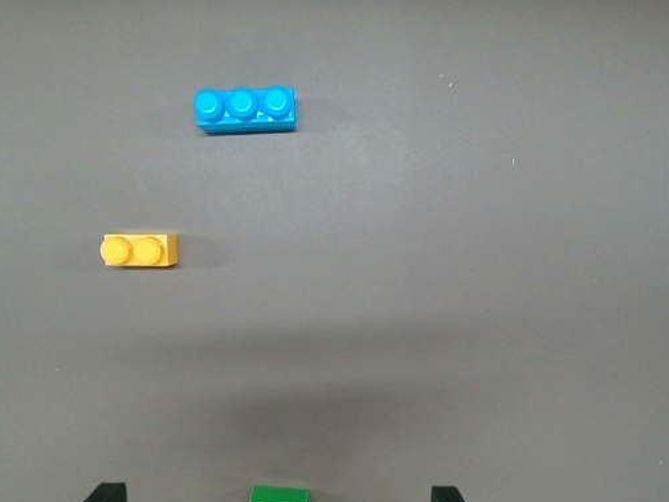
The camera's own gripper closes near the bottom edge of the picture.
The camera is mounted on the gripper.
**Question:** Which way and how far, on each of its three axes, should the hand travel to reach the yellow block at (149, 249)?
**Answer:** left 14.9cm, up 8.4cm, forward 33.6cm

